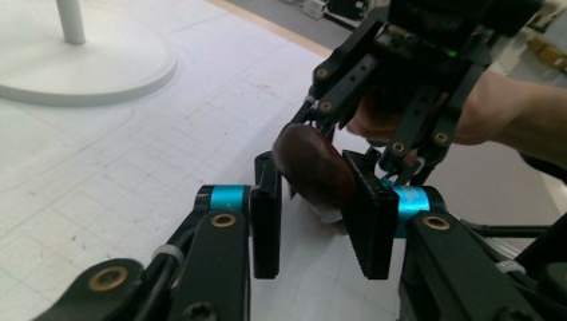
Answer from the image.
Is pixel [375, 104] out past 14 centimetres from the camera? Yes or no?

yes

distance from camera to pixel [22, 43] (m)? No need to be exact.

0.28 metres

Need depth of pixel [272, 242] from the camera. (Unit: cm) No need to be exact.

8 centimetres

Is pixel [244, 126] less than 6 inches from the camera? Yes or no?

no

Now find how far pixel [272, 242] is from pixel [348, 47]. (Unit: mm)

138 millimetres

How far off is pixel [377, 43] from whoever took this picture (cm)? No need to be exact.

17 centimetres

